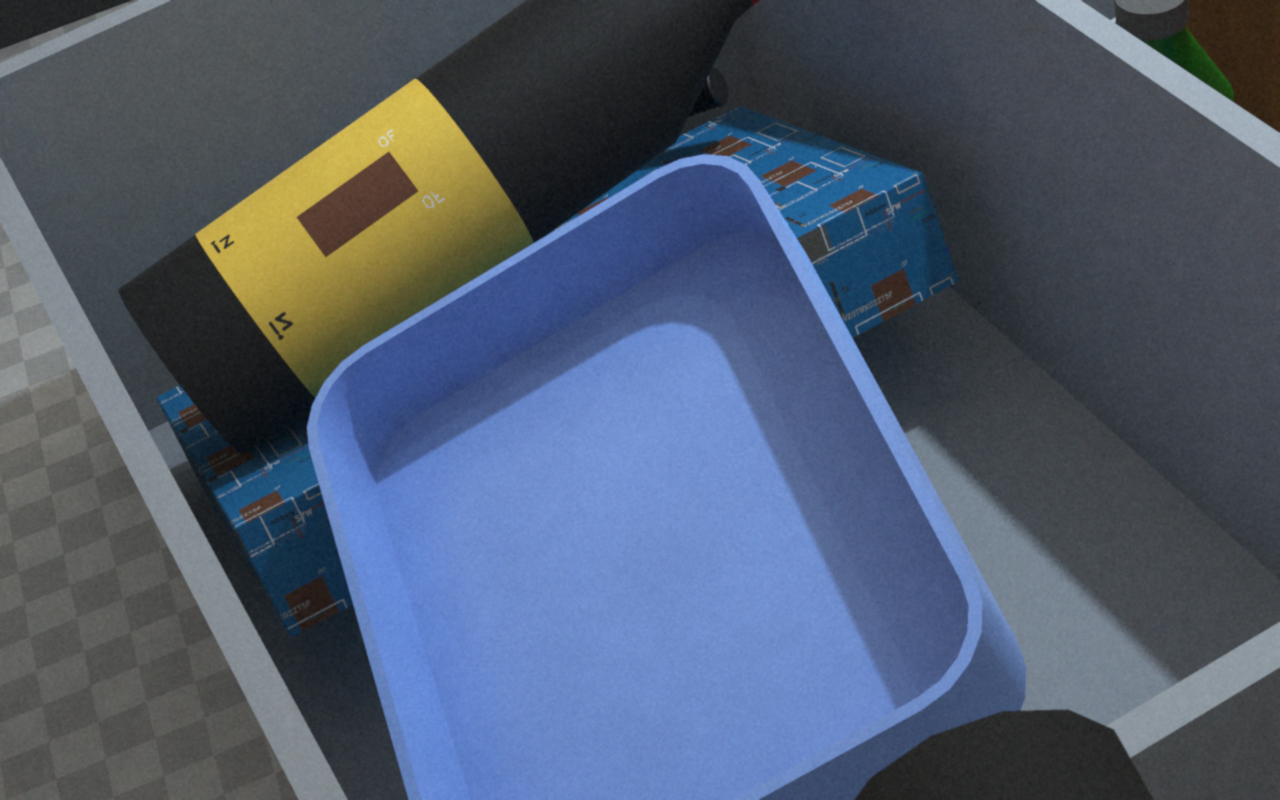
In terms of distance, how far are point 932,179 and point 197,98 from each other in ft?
1.144

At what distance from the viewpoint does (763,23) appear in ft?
3.601

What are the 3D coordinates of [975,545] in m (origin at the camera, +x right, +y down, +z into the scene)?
(0.146, 0.063, 0.917)

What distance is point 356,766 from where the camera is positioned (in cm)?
90.0

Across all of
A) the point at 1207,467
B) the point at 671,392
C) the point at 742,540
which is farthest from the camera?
the point at 1207,467

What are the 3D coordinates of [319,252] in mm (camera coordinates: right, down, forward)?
(-132, -61, 870)

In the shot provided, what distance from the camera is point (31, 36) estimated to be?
1407 millimetres

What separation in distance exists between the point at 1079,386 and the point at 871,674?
0.291m

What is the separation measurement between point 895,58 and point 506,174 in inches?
8.03

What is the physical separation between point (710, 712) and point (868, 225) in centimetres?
27.5

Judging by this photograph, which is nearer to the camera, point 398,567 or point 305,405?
point 398,567

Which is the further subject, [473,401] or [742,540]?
[473,401]

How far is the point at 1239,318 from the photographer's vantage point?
2.617 ft

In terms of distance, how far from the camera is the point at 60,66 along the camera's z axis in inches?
37.57

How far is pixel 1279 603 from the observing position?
33.92 inches

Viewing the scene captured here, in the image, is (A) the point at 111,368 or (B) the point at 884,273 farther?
(B) the point at 884,273

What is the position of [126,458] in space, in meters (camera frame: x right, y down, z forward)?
(-0.180, 0.020, 0.739)

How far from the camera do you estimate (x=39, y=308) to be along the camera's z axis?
118.8 cm

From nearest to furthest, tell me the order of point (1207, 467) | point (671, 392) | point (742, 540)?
point (742, 540), point (671, 392), point (1207, 467)

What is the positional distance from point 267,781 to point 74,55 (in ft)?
1.105

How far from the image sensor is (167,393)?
102.3 cm

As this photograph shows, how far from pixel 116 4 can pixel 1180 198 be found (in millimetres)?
852

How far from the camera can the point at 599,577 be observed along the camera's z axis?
2.566ft
